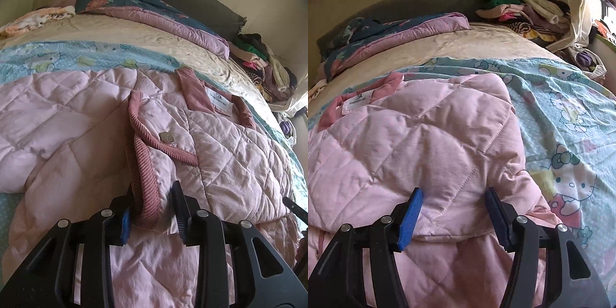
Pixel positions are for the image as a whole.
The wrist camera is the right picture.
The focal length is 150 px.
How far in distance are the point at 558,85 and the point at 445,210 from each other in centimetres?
31.8

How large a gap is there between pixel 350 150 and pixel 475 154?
0.449 ft

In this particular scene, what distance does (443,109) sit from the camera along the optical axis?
135 millimetres

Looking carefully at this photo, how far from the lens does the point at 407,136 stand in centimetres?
12.6

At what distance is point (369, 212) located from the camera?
0.296ft

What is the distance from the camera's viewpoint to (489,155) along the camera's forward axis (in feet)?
0.367

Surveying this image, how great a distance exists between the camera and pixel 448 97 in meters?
0.145

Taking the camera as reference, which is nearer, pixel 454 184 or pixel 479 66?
pixel 454 184

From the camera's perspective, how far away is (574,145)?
155 millimetres

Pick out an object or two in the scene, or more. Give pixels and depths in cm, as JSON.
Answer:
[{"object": "light blue cartoon-print sheet", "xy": [574, 106], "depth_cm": 20.5}, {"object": "jacket", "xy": [408, 147], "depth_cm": 11.9}]

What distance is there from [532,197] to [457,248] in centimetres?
6.7

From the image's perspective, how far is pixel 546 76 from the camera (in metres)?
0.240

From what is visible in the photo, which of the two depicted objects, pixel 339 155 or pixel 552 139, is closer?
pixel 339 155

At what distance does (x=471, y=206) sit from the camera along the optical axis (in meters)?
0.101

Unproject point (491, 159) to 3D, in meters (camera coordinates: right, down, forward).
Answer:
(0.022, 0.004, 0.110)

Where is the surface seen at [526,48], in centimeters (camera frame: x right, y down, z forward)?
(26.2, -41.7, 42.0)

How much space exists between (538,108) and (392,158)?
0.688 feet

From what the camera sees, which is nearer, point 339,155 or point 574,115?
point 339,155
